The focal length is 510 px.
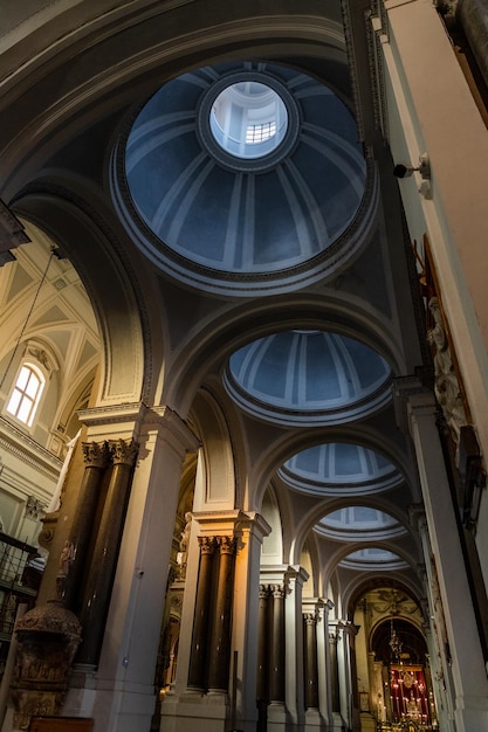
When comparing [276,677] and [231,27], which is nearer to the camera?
[231,27]

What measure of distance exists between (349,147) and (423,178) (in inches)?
277

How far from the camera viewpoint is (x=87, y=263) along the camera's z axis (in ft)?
26.7

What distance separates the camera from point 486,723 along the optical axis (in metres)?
4.07

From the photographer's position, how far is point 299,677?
1367cm

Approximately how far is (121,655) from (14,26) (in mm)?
6969

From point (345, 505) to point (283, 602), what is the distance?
3380 mm

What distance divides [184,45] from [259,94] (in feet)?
21.6

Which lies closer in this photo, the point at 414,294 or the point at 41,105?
the point at 41,105

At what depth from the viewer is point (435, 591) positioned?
703cm

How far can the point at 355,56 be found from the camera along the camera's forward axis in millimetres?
3875

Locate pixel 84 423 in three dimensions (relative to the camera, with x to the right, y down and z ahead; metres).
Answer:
(-2.59, 0.94, 8.38)

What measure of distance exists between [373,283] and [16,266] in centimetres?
700

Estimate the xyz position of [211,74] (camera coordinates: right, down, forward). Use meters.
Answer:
(-0.58, -5.20, 9.16)

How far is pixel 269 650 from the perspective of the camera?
13.1 meters

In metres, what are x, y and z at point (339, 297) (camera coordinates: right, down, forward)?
(1.65, -1.18, 8.87)

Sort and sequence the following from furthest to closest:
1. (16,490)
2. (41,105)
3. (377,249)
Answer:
(16,490), (377,249), (41,105)

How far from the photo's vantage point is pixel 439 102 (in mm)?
2381

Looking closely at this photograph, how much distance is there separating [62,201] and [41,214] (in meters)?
0.51

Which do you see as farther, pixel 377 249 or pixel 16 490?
pixel 16 490

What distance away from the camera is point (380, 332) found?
845 cm

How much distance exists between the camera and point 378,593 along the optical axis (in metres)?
27.8

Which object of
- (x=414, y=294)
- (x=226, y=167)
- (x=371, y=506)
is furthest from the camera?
(x=371, y=506)
